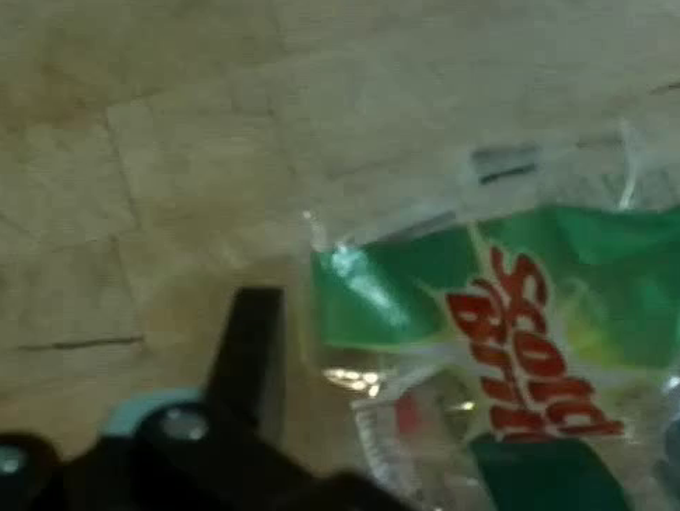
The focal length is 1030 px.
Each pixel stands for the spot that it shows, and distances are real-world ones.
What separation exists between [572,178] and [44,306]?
9.9 cm

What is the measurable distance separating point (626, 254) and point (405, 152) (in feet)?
0.150

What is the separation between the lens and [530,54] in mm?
183

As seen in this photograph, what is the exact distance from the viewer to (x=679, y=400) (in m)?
0.176

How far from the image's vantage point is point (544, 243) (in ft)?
0.549

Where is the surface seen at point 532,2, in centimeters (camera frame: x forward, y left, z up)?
(18.1, -3.4, 4.5)

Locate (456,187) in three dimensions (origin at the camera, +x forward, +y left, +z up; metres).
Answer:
(0.188, -0.021, 0.013)

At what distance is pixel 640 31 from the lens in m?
0.182

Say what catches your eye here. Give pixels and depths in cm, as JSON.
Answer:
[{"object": "plastic wrapper", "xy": [511, 319], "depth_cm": 17.2}]

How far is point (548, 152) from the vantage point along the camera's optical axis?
0.187 metres

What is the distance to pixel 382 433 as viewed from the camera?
18.8 centimetres

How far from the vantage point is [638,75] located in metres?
0.184

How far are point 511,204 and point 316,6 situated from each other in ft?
0.162

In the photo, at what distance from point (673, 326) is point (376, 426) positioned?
5.6 cm

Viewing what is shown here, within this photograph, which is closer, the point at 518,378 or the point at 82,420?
the point at 518,378

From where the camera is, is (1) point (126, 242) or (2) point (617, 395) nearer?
(2) point (617, 395)

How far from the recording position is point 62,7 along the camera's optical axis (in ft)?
0.599
